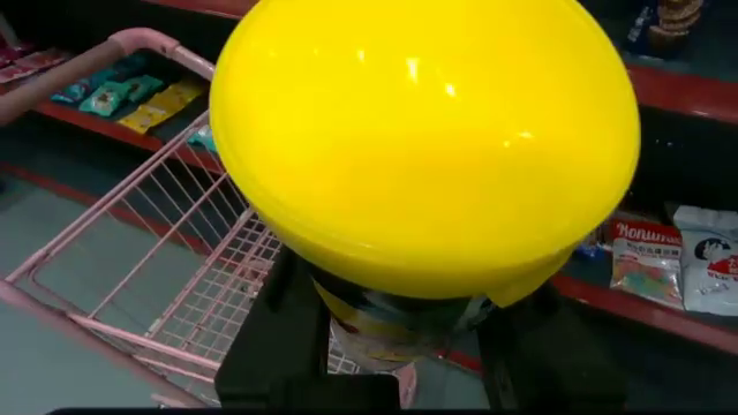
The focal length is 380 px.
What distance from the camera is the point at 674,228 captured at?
0.76 meters

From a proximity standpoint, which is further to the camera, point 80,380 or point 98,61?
point 80,380

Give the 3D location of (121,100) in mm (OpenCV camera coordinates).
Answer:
(-744, -341, 1109)

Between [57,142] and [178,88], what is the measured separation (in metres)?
1.03

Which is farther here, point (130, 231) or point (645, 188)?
point (130, 231)

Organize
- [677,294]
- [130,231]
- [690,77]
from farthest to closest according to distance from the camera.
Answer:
1. [130,231]
2. [677,294]
3. [690,77]

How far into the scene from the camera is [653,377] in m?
1.01

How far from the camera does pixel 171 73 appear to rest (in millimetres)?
1173

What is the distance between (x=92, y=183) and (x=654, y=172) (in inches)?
75.47

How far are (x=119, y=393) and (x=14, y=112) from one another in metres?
0.97

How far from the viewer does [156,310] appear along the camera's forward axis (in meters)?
1.28

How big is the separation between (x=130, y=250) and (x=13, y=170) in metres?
0.73

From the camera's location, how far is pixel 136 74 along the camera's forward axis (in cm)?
118.5

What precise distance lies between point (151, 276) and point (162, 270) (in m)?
0.04

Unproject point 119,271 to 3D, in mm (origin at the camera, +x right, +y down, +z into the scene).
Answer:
(-950, 212, 1405)

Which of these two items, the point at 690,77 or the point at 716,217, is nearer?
the point at 690,77

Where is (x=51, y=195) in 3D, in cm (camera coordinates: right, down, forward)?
(-139.7, -8.7, 162.2)

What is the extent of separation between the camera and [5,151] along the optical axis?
167.3 centimetres

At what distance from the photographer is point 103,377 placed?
1131 millimetres

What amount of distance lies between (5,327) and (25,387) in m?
0.26

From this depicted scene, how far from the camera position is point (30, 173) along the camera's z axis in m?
1.60

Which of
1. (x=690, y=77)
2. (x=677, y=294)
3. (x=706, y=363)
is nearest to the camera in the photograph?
(x=690, y=77)

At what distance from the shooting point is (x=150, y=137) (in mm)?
1021
